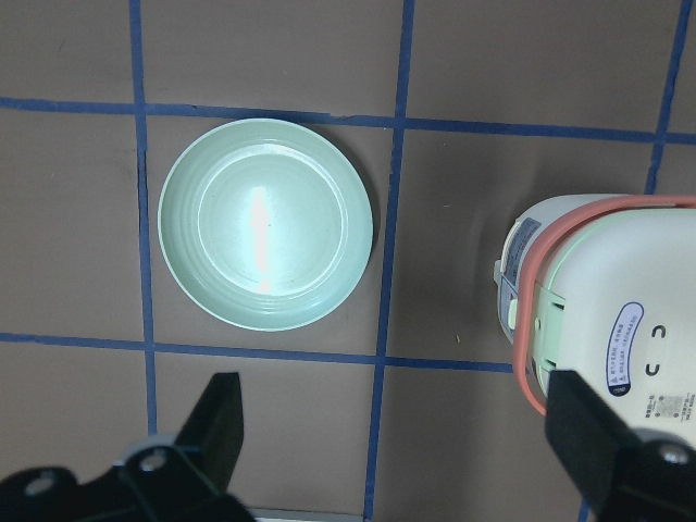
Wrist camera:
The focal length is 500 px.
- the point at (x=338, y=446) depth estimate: 53.3 centimeters.
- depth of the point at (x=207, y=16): 46.0 centimeters.
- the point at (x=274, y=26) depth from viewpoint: 46.0 centimeters.
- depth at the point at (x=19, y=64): 47.0 centimeters.
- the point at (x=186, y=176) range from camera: 47.7 centimeters.
